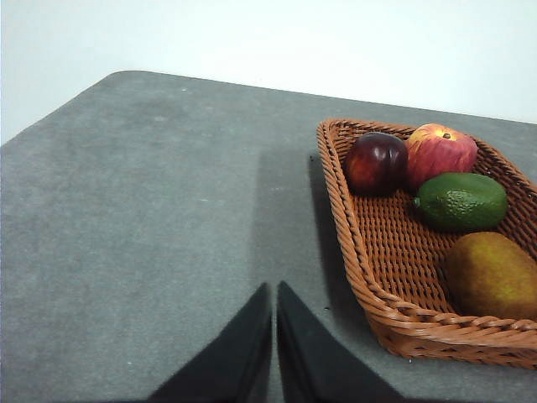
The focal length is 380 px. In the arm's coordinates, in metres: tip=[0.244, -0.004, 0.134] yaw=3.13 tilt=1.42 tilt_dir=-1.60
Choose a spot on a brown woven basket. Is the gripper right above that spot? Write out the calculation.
Brown woven basket: pixel (369, 286)
Going straight down, the gripper lands: below the image
Gap right in the image ≈ 0.057 m
Gap up in the image ≈ 0.068 m
Image right, in the arm's axes = (cos(yaw), sin(yaw)) = (cos(3.13), sin(3.13)) = (-1.000, 0.012)
Image up, in the arm's axes = (-sin(yaw), cos(yaw)) = (-0.012, -1.000)
Move = gap right · image right + gap up · image up = 0.057 · (-1.000, 0.012) + 0.068 · (-0.012, -1.000) = (-0.058, -0.067) m
New position = tip + move = (0.244, -0.004) + (-0.058, -0.067) = (0.186, -0.071) m
Length of the move = √((-0.058)² + (-0.067)²) = 0.089 m
Lined up (within 0.02 m)? 0.089 ≥ 0.02, so no
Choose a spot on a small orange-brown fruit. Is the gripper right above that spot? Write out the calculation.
Small orange-brown fruit: pixel (494, 275)
Going straight down, the gripper lands: below the image
Gap right in the image ≈ 0.149 m
Gap up in the image ≈ 0.100 m
Image right, in the arm's axes = (cos(yaw), sin(yaw)) = (cos(3.13), sin(3.13)) = (-1.000, 0.012)
Image up, in the arm's axes = (-sin(yaw), cos(yaw)) = (-0.012, -1.000)
Move = gap right · image right + gap up · image up = 0.149 · (-1.000, 0.012) + 0.100 · (-0.012, -1.000) = (-0.150, -0.098) m
New position = tip + move = (0.244, -0.004) + (-0.150, -0.098) = (0.094, -0.102) m
Length of the move = √((-0.150)² + (-0.098)²) = 0.179 m
Lined up (within 0.02 m)? 0.179 ≥ 0.02, so no
